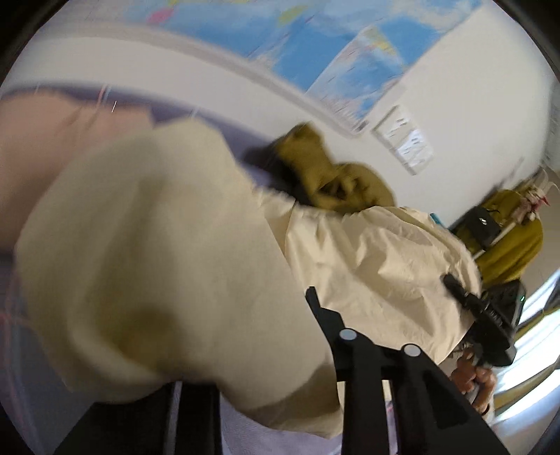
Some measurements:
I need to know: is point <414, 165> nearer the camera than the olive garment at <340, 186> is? nope
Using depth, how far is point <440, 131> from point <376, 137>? 23.1 centimeters
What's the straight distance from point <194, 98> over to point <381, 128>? 39.1 centimeters
